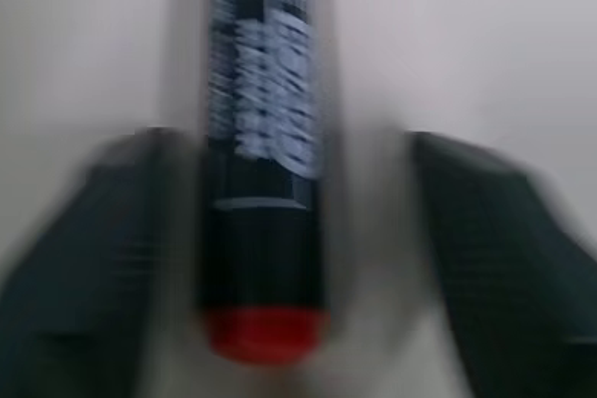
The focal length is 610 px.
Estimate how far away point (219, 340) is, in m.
0.082
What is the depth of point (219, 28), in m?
0.100
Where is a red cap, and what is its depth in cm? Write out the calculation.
Position in the image: (257, 336)
Opposite edges: (210, 336), (319, 336)
Size in the image = 319 - 210 = 109 px
Physical size ≈ 1.5 cm
Distance from the camera = focal length * physical size / size in the image = 610 * 1.5 / 109 = 8.4 cm
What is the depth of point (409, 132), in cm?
9.8
